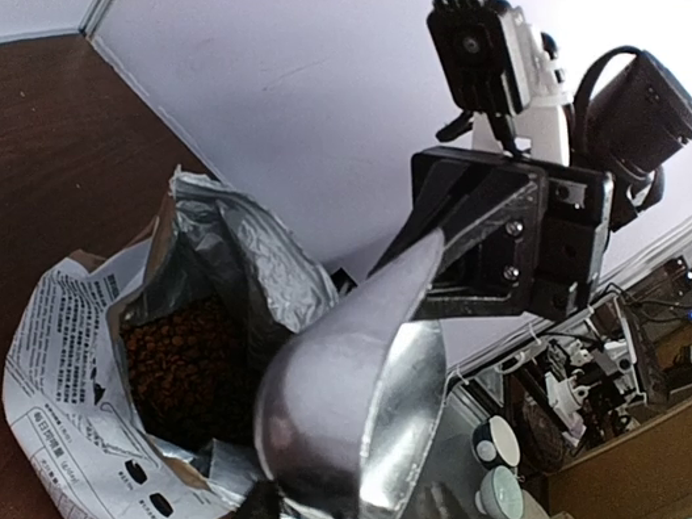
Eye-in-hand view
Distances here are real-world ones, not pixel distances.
Query: How much distance lies between the point at (393, 104) and the point at (200, 305), point to point?
Result: ~467 millimeters
Query: Which of the point at (393, 104) and the point at (507, 326) is at the front, depth-wise?
Result: the point at (393, 104)
Query: What depth does the camera see the point at (284, 322) at?
Result: ~247 millimeters
Query: Report the point-to-point distance between the point at (573, 485) and the point at (507, 326).
Result: ~2515 millimeters
Query: The point at (200, 305) further away than the point at (670, 154)? Reply YES or NO.
Result: YES
Query: Compare the depth of the point at (573, 485) and the point at (359, 121); which is closer to the camera?
Result: the point at (359, 121)
Query: From the point at (284, 322), how far is the point at (670, 154)?
Result: ~240 millimeters
